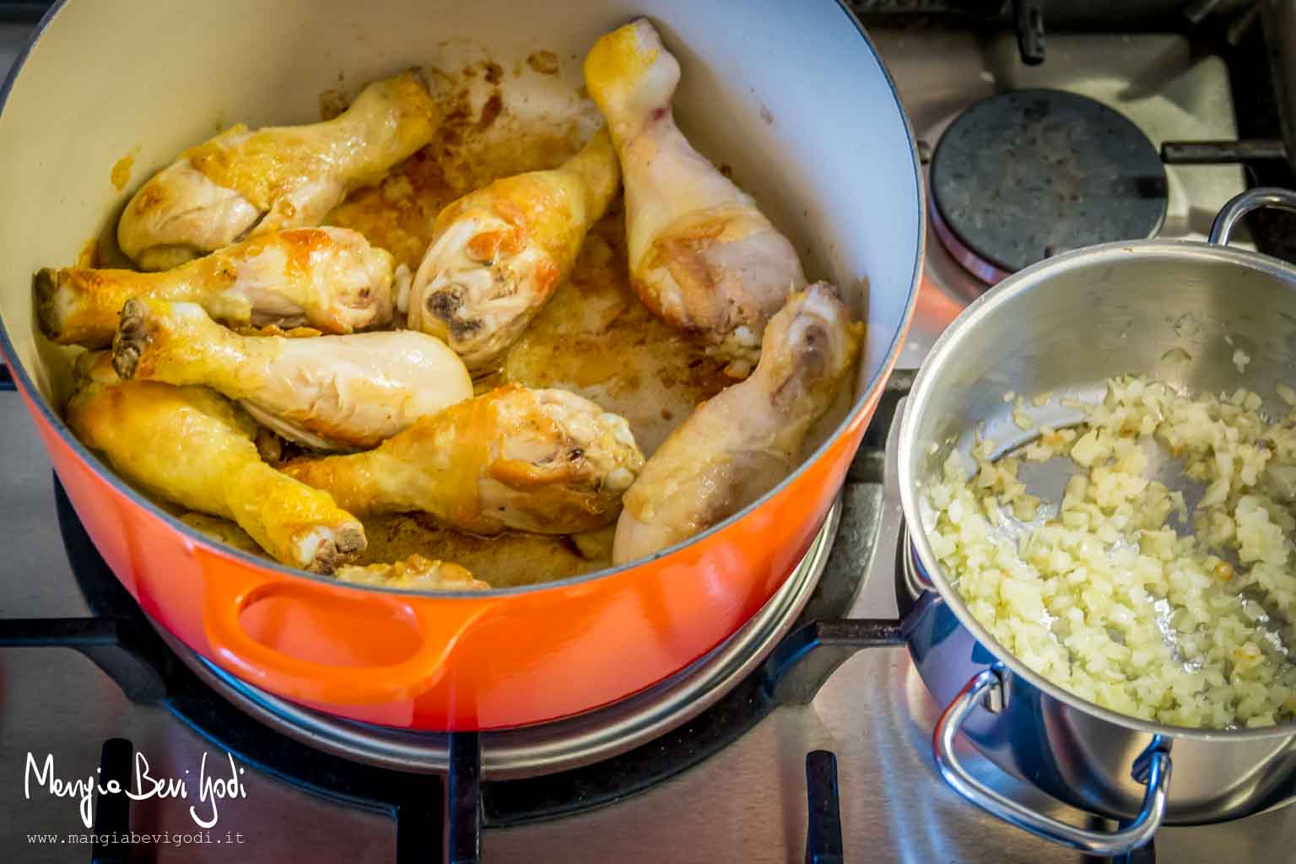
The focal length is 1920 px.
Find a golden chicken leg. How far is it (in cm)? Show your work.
Pixel: (297, 373)
Edges: (113, 342), (468, 396)
Apparent size = √((468 - 113)² + (396 - 342)²) = 359 px
True size ≈ 12.1 cm
Depth = focal length × true size / apparent size = 1920 × 12.1 / 359 = 64.7 cm
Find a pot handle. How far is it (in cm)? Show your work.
Pixel: (315, 672)
Edges: (203, 623), (447, 657)
Apparent size = √((447 - 203)² + (657 - 623)²) = 246 px
True size ≈ 7.0 cm
Depth = focal length × true size / apparent size = 1920 × 7.0 / 246 = 54.6 cm
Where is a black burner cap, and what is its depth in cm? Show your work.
Pixel: (1042, 180)
Edges: (933, 193), (1162, 167)
Apparent size = √((1162 - 933)² + (193 - 167)²) = 230 px
True size ≈ 9.0 cm
Depth = focal length × true size / apparent size = 1920 × 9.0 / 230 = 75.1 cm
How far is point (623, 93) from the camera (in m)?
0.70
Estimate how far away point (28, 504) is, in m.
0.68
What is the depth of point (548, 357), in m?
0.71
